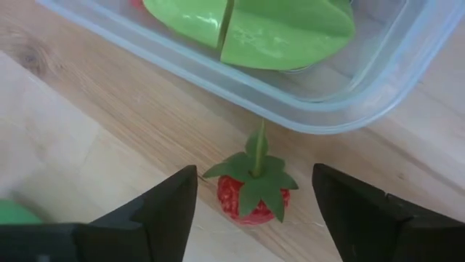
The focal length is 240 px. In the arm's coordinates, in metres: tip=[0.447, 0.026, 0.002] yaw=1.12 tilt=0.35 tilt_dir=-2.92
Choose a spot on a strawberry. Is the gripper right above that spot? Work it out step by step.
Strawberry: pixel (256, 183)
Going straight down, the gripper lands at: (256, 172)
Gap right in the image ~ 0.000 m
Gap up in the image ~ -0.003 m
Image right, in the arm's axes = (cos(yaw), sin(yaw)) = (cos(1.12), sin(1.12)) = (0.436, 0.900)
Image up, in the arm's axes = (-sin(yaw), cos(yaw)) = (-0.900, 0.436)
Move = gap right * image right + gap up * image up = 0.000 * (0.436, 0.900) + (-0.003) * (-0.900, 0.436) = (0.003, -0.001) m
Goal = tip + move = (0.447, 0.026) + (0.003, -0.001) = (0.450, 0.025) m
Length of the move = sqrt(0.003**2 + (-0.001)**2) = 0.003 m
Lined up (within 0.02 m)? 0.003 < 0.02, so yes
